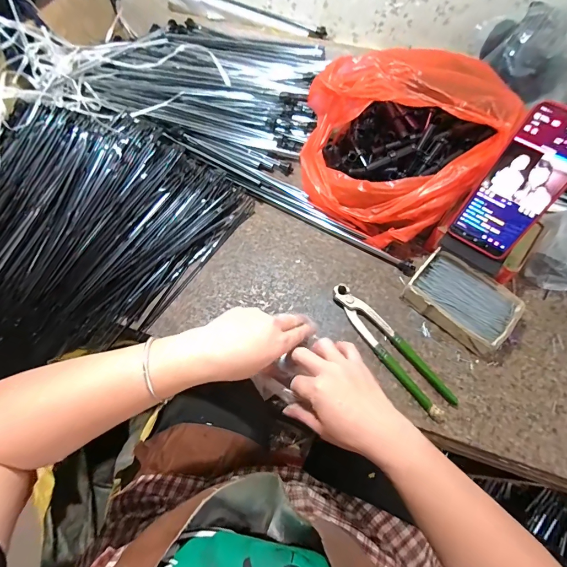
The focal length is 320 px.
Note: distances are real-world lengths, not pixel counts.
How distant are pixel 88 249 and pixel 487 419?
1.840 ft

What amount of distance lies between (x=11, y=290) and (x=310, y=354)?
1.356 ft

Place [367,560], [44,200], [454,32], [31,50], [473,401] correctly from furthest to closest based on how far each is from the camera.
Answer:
[454,32]
[31,50]
[44,200]
[473,401]
[367,560]

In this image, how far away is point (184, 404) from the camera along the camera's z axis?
540 mm

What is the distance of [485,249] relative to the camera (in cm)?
41.3

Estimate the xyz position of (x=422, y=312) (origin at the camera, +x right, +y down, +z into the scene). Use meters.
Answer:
(0.187, 0.039, 0.432)

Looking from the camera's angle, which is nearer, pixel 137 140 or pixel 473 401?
pixel 473 401

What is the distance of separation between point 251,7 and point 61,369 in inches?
29.35

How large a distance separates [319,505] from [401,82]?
58.0 centimetres

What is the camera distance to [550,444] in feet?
1.211

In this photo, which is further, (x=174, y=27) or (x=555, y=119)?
(x=174, y=27)

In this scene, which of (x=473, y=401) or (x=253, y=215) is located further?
(x=253, y=215)

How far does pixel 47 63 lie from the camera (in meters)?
0.525

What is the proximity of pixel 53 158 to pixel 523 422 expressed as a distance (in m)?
0.715

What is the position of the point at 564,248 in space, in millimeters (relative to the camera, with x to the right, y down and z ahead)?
(381, -47, 434)

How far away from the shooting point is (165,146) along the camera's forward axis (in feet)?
1.629

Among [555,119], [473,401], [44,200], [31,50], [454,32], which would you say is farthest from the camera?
[454,32]

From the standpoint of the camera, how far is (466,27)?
1.853 feet

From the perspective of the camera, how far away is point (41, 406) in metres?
0.252

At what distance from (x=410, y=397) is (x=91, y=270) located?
17.89 inches

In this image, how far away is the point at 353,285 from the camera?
46.4 cm

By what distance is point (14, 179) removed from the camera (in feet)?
1.575

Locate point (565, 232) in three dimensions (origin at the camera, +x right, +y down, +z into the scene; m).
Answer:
(0.390, -0.071, 0.444)
